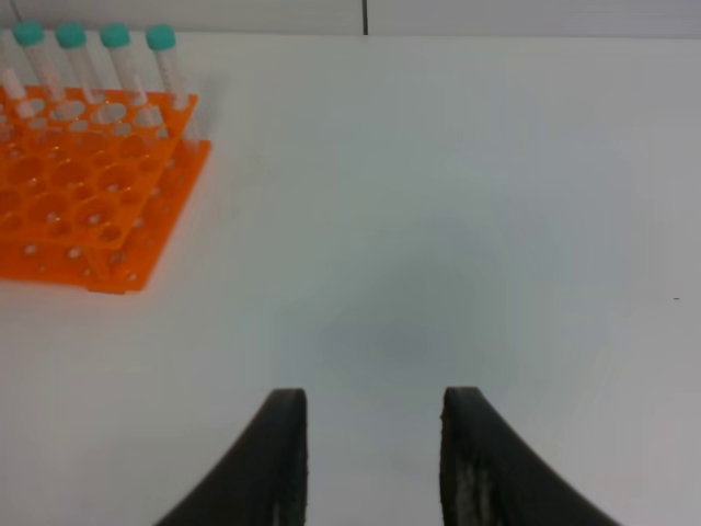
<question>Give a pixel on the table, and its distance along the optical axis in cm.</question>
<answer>[493, 218], 51 centimeters</answer>
